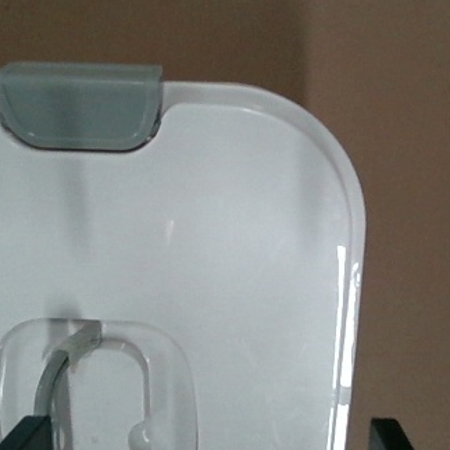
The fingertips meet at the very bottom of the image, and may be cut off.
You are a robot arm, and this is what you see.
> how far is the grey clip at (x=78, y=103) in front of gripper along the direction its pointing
The grey clip at (x=78, y=103): 0.051 meters.
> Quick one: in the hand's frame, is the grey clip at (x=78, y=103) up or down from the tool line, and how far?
You'd move 0.112 meters up.
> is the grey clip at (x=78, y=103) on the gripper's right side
No
